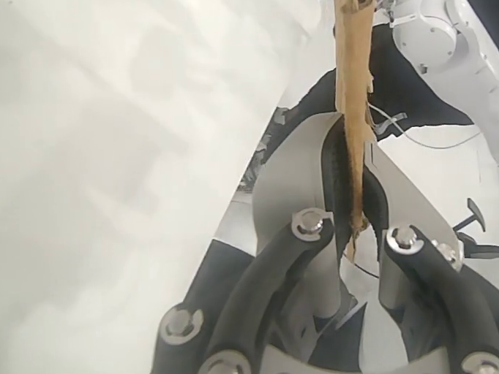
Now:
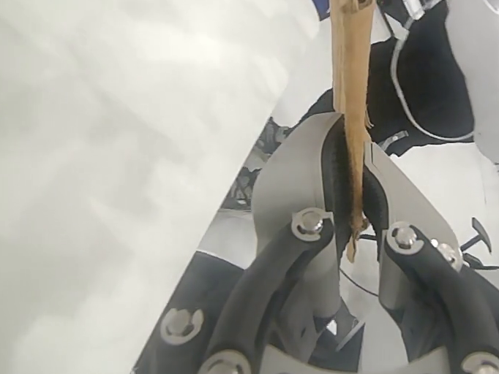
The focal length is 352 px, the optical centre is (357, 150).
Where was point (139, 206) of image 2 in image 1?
[141, 199]
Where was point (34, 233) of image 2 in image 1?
[39, 230]
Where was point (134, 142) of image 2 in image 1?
[134, 135]
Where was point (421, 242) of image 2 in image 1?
on the gripper
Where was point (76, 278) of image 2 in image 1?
[81, 273]
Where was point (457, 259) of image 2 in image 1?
on the gripper
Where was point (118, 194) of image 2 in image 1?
[120, 188]
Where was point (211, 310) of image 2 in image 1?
on the gripper
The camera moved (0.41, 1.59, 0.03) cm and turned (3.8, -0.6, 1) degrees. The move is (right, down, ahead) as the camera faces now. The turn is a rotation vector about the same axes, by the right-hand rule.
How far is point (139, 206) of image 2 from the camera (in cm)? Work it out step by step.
In image 1: (141, 199)
Lens distortion: too large to triangulate
Estimated depth ≈ 27.4 cm
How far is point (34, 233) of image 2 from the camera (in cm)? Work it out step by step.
In image 1: (39, 230)
Lens distortion: too large to triangulate
Estimated depth ≈ 21.0 cm
